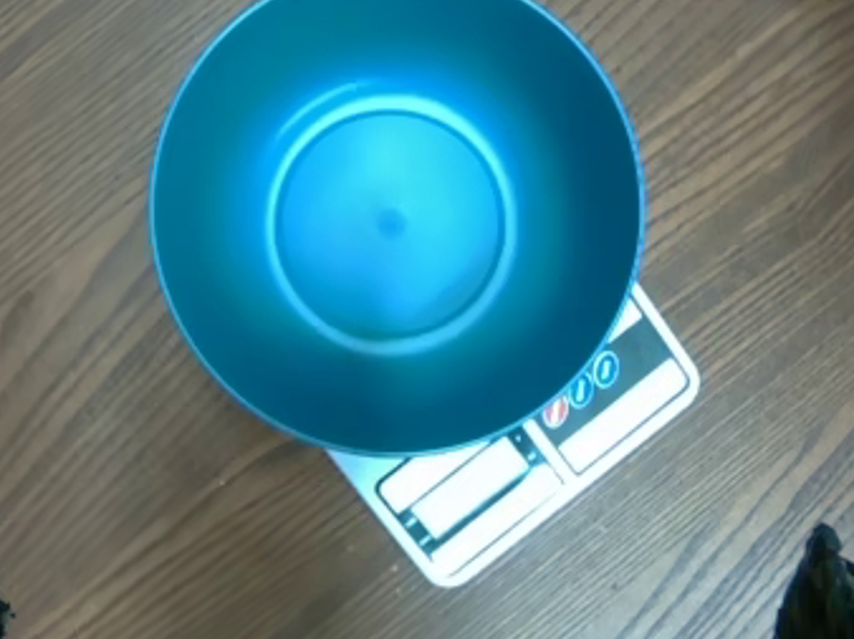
(1) From the fingertips, how far forward (along the gripper axis) is the light blue bowl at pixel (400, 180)? [centimeters] Roughly is fine. Reply in plain English.
Solution: The along-axis distance from the fingertips to the light blue bowl works out to 26 centimeters.
(2) For this frame, decide whether the end effector is aligned with the light blue bowl to within 2 centimeters. Answer yes or no.
Solution: No.
(3) sideways offset the white scale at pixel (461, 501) vs gripper
[centimeters] Roughly is fine. Reply in plain English.
Solution: In the left-right direction, the white scale is displaced from the claw by 3 centimeters right.
(4) How far back from the lens is the white scale? [centimeters] Roughly is fine. Reply in plain English.
Solution: Looking through the camera, the white scale is about 36 centimeters away.
